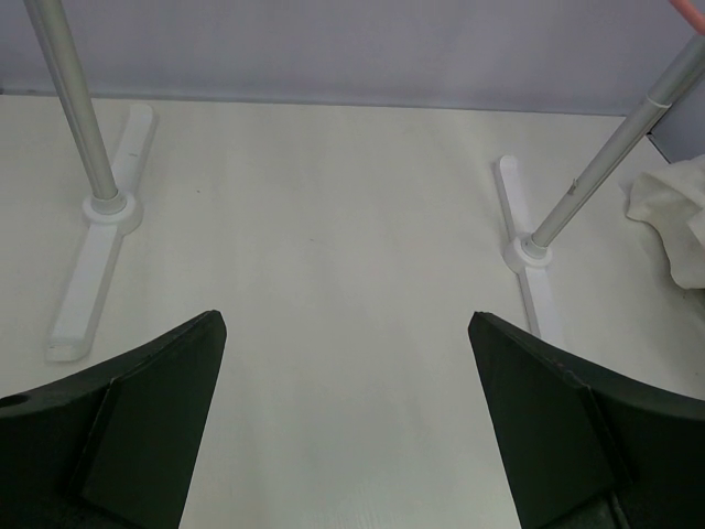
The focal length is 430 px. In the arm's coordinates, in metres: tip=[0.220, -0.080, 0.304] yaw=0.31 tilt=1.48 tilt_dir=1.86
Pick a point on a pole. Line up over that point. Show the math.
Pole: at (99, 170)
Where the gripper would land: (291, 474)
Gap right in the picture ≈ -0.225 m
Gap up in the picture ≈ 0.261 m
Picture right, in the arm's axes = (cos(yaw), sin(yaw)) = (cos(0.31), sin(0.31)) = (0.952, 0.305)
Picture up, in the arm's axes = (-sin(yaw), cos(yaw)) = (-0.305, 0.952)
Move = gap right × picture right + gap up × picture up = -0.225 × (0.952, 0.305) + 0.261 × (-0.305, 0.952) = (-0.294, 0.180) m
New position = tip + move = (0.220, -0.080) + (-0.294, 0.180) = (-0.074, 0.100) m
Length of the move = √((-0.294)² + 0.180²) = 0.345 m
Lined up already (within 0.02 m)? 0.345 ≥ 0.02, so no
